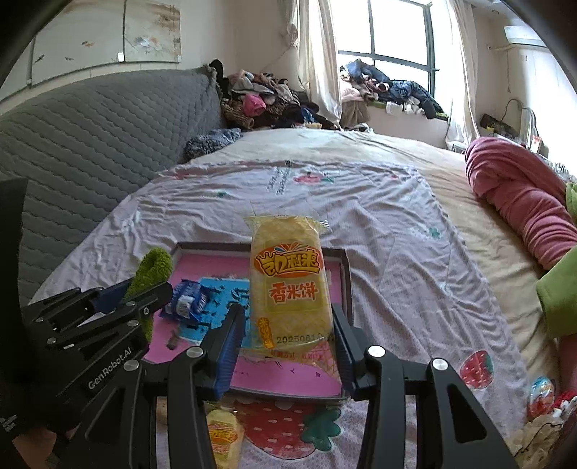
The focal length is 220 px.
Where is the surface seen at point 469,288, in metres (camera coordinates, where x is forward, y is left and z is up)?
(0.284, -0.320, -0.064)

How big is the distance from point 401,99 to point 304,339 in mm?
2845

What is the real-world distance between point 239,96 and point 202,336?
5.847ft

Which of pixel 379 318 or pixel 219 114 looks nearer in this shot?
pixel 379 318

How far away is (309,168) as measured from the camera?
67.7cm

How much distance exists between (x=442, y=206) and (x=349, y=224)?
1.071 ft

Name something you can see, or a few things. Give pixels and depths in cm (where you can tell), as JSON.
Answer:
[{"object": "small yellow packet", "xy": [222, 438]}, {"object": "yellow rice-cracker pack", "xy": [290, 285], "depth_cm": 10.6}]

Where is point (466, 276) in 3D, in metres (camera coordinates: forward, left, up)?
(0.304, -0.328, -0.045)

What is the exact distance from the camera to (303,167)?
68.7 centimetres

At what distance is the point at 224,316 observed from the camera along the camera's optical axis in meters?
0.295

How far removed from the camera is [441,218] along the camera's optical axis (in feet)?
1.419

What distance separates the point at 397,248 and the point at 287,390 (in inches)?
11.90

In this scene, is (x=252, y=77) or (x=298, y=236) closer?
(x=298, y=236)

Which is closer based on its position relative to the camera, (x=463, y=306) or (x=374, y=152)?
(x=463, y=306)

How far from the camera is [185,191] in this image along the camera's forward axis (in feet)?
1.991

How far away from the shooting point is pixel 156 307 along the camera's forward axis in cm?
14.1

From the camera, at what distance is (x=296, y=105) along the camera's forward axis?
1490 mm

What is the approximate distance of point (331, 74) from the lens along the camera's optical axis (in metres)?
1.707
